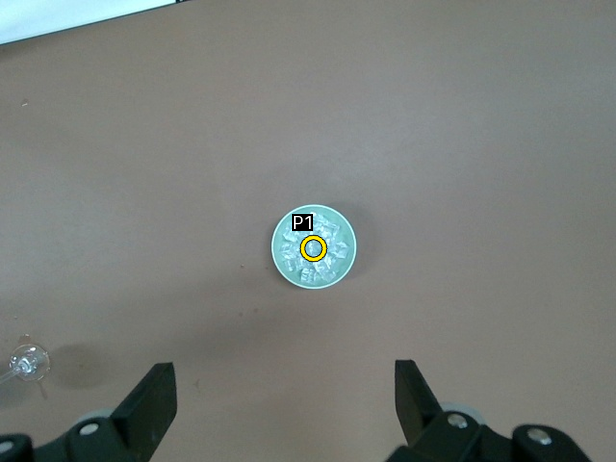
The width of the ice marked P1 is 10.4 cm.
